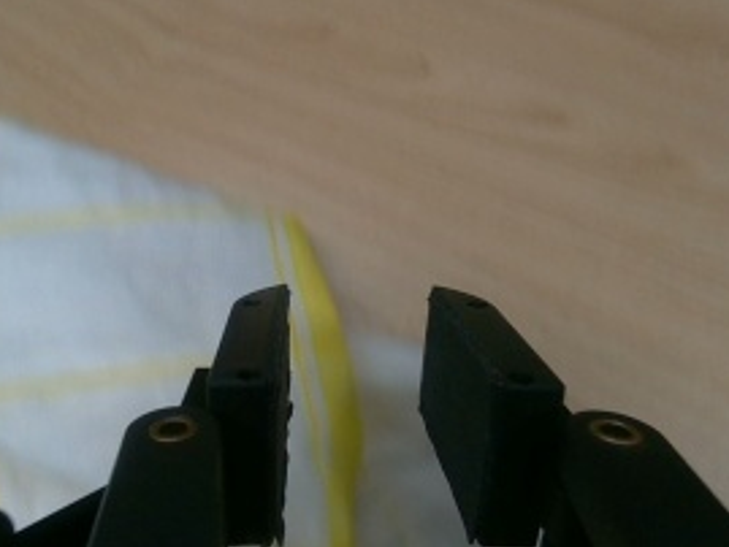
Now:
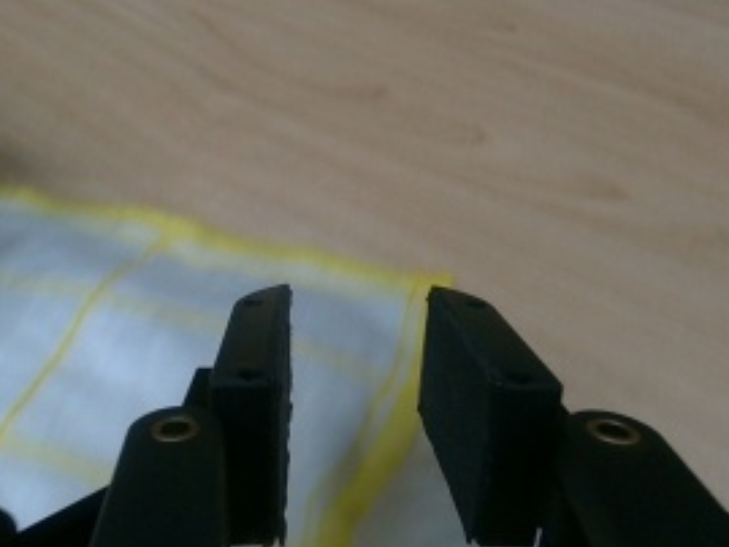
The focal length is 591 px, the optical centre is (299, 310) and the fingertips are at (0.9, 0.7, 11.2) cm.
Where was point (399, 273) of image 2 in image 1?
[341, 206]
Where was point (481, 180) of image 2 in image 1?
[424, 111]
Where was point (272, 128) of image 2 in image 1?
[218, 71]
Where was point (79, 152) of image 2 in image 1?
[25, 99]
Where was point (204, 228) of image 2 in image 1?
[149, 173]
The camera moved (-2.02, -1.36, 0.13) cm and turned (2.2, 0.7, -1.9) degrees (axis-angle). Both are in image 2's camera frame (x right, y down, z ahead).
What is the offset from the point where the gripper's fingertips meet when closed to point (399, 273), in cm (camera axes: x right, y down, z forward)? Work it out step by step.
Match in image 1: (341, 206)
Lens distortion: small
Corrected for the turn = (341, 206) rotated by (-2.2, -0.7, 1.9) degrees = (337, 231)
Disparity in x = 337 - 399 = -62 px
Pixels from centre = 337 - 299 = 38 px
Depth = (focal length × move right - pixels from centre × move ahead) / disparity = (591 × (-2.02) - 38 × 0.13) / (-62) = (-1193.82 - 4.94) / (-62) = -1198.76 / (-62) = 19.3 cm
Right of the camera = (x - centre x) × depth / focal length = (399 - 299) × 19.3 / 591 = 3.3 cm
Down from the camera = (y - centre y) × depth / focal length = (273 - 310) × 19.3 / 591 = -1.2 cm
Offset = (right, down, depth) - fingertips = (3.3, -1.2, 19.3) - (0.9, 0.7, 11.2) = (2.4, -1.9, 8.1) cm
Between the fingers? no
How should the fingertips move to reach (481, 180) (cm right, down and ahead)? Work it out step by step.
Match in image 1: (424, 111)
Lens distortion: small
Corrected for the turn = (424, 111) rotated by (-2.2, -0.7, 1.9) degrees = (421, 140)
Disparity in x = 421 - 481 = -60 px
Pixels from centre = 421 - 299 = 122 px
Depth = (focal length × move right - pixels from centre × move ahead) / disparity = (591 × (-2.02) - 122 × 0.13) / (-60) = (-1193.82 - 15.86) / (-60) = -1209.68 / (-60) = 20.2 cm
Right of the camera = (x - centre x) × depth / focal length = (481 - 299) × 20.2 / 591 = 6.2 cm
Down from the camera = (y - centre y) × depth / focal length = (180 - 310) × 20.2 / 591 = -4.4 cm
Offset = (right, down, depth) - fingertips = (6.2, -4.4, 20.2) - (0.9, 0.7, 11.2) = (5.3, -5.1, 9.0) cm
Between the fingers? no
